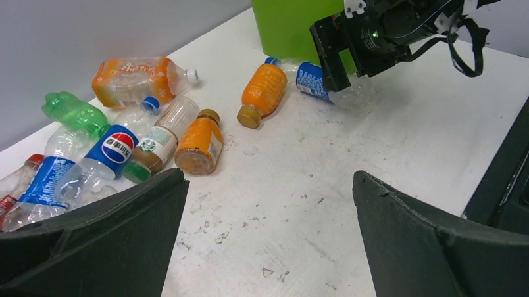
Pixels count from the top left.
A cursor meant for the Pepsi bottle at (89,175) was placed on the orange bottle at (264,90) by mistake. Which direction, as seen in this photo, corrects it: right or left?
Answer:
Left.
Answer false or true: the orange bottle at (264,90) is to the right of the Pepsi bottle at (89,175).
Answer:
True.
If a gradient fades the image to black at its bottom edge, which of the Pepsi bottle at (89,175) or the orange bottle at (264,90) would be dimmed more?
Answer:
The Pepsi bottle.
